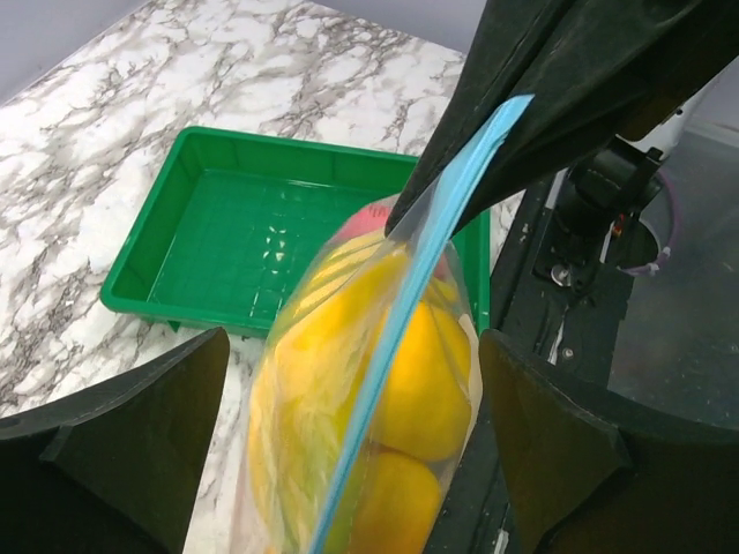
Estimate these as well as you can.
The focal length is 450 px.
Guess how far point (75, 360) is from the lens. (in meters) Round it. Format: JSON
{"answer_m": 0.45}
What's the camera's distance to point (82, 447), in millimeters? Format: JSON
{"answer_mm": 74}
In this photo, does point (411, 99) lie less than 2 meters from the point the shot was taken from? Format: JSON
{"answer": true}
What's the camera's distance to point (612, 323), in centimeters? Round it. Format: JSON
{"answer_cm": 51}
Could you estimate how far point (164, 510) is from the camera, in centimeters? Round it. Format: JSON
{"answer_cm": 10}
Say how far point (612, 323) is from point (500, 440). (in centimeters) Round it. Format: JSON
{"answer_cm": 45}
